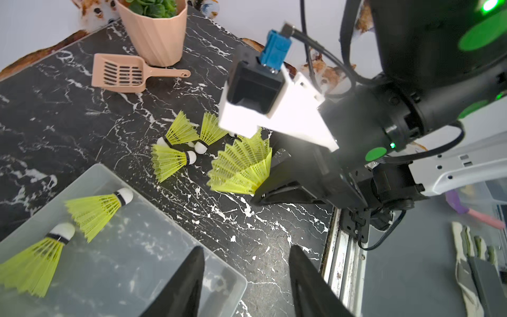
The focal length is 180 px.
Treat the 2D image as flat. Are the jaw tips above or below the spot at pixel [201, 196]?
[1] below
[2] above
[1] below
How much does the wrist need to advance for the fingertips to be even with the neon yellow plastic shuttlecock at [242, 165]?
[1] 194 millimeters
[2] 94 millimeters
[2] 94 millimeters
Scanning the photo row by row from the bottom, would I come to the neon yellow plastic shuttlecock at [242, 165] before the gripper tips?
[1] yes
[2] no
[2] no
